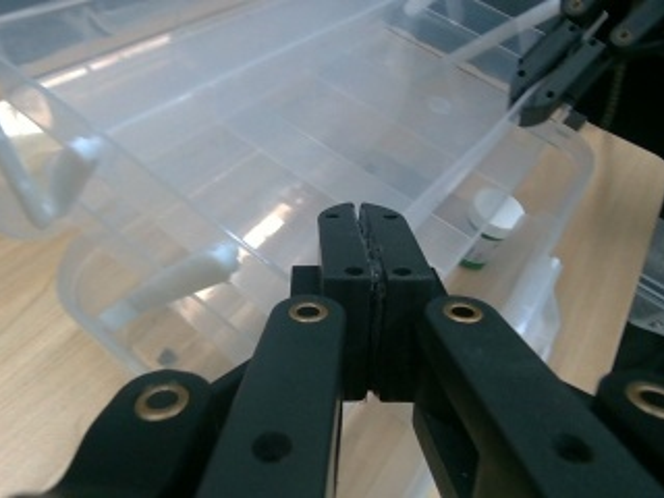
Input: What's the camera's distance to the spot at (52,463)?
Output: Maybe 243 mm.
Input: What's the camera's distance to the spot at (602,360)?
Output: Maybe 340 mm.
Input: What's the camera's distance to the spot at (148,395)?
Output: Maybe 60 mm.
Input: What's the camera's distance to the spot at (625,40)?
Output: Maybe 199 mm.
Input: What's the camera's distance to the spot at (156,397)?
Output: Maybe 61 mm.
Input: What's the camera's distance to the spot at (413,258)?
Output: Maybe 94 mm.
